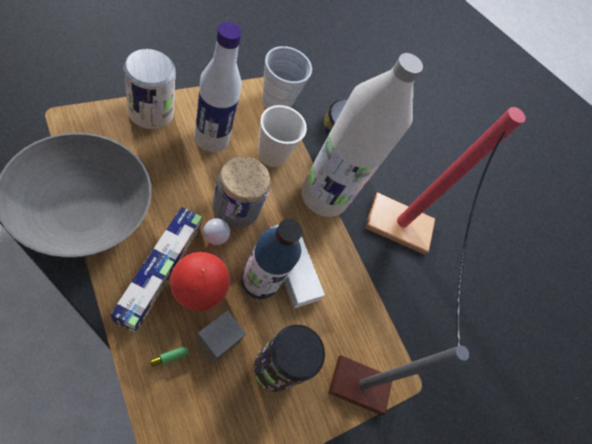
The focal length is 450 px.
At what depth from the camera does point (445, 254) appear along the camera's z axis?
79.8cm

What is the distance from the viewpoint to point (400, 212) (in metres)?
0.794

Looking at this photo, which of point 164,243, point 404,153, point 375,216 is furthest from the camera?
point 404,153

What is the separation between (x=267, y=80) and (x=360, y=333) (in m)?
0.448

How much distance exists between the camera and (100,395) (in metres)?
1.257

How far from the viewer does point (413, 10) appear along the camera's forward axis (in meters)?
1.094

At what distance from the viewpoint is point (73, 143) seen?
0.661 m

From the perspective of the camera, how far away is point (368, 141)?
582mm

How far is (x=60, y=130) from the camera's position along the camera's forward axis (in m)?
0.707

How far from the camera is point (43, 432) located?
1185 mm

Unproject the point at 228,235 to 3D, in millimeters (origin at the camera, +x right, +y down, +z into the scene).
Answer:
(-101, 20, 677)

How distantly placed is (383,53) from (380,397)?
721 millimetres

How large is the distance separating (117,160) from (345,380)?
46.6 cm

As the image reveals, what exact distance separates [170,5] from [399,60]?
1.894 ft

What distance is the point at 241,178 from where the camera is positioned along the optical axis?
0.643 metres

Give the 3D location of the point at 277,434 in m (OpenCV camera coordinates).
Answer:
(-0.024, 0.282, 0.597)

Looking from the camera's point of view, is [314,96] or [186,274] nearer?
[186,274]

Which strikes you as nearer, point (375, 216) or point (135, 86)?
point (135, 86)

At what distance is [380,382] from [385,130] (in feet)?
1.057

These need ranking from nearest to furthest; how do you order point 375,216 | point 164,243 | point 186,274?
point 186,274 → point 164,243 → point 375,216

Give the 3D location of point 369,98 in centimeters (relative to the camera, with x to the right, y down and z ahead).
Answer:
(9.1, -15.2, 55.4)

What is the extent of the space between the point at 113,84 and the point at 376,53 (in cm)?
55.3
